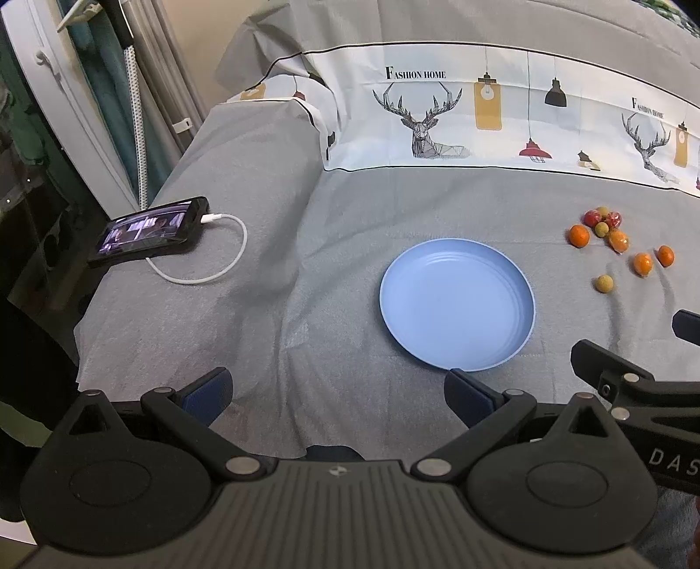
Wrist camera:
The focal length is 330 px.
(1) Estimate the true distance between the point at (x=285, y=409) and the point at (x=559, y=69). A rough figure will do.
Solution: 0.82 m.
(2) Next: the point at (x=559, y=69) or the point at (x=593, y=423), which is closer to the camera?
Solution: The point at (x=593, y=423).
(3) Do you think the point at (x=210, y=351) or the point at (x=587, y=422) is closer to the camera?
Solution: The point at (x=587, y=422).
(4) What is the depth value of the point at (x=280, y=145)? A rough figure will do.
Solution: 0.44 m.
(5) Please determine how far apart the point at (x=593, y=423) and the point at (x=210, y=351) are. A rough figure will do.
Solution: 0.28 m.
